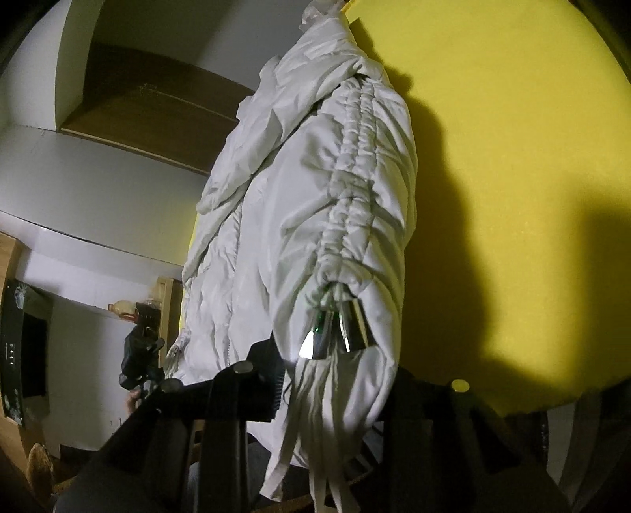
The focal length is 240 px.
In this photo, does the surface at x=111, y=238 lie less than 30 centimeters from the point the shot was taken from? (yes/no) no
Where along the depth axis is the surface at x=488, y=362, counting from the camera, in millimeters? The surface at x=488, y=362 has a depth from the camera of 88 millimeters.
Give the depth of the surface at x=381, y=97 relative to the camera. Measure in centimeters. The surface at x=381, y=97 is at a depth of 12.2 centimeters.
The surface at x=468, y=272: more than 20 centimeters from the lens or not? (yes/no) no
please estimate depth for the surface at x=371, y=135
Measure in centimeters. From the lens, the surface at x=371, y=135 is about 11.5 centimeters away.
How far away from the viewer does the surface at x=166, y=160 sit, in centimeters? The surface at x=166, y=160 appears at a camera distance of 94.7 centimeters.
